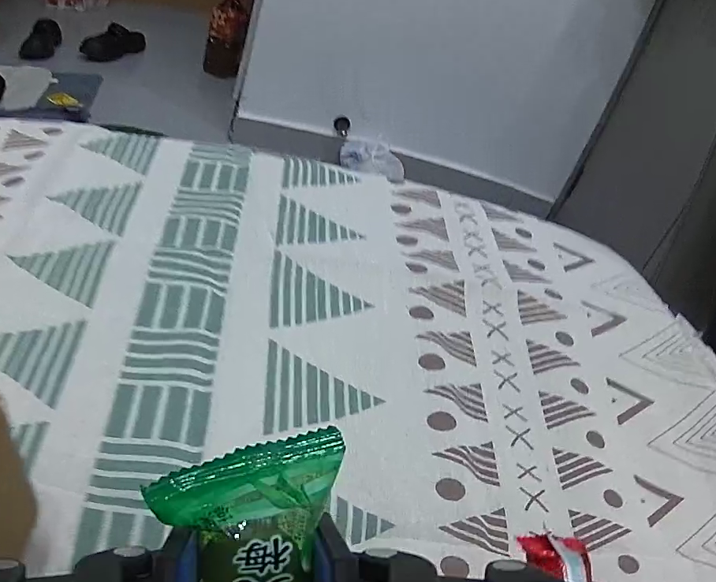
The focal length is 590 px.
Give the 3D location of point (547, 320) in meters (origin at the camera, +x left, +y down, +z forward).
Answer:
(-0.151, 0.019, 0.451)

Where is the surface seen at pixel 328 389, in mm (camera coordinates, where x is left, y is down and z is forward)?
(17, 57, 341)

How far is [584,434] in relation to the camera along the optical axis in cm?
37.2

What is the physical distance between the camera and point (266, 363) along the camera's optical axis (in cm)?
34.1

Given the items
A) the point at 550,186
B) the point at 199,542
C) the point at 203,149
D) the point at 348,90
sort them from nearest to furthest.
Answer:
the point at 199,542 < the point at 203,149 < the point at 348,90 < the point at 550,186

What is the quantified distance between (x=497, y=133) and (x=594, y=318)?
1144mm

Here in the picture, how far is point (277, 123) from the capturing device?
57.21 inches

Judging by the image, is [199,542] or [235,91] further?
[235,91]

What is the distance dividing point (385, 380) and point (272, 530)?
0.779 feet

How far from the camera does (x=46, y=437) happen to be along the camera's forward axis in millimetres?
261

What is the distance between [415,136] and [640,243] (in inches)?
24.83

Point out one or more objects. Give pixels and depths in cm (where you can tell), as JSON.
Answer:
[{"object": "green snack packet", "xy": [257, 523], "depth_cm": 12.4}, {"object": "red snack packet", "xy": [554, 556]}]

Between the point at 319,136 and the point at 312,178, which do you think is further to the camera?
the point at 319,136

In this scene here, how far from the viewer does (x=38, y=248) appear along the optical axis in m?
0.366

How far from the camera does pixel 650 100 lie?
49.79 inches

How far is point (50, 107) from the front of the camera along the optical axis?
138.6cm

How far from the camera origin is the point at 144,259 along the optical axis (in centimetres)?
38.3

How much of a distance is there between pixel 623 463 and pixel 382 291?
0.691ft
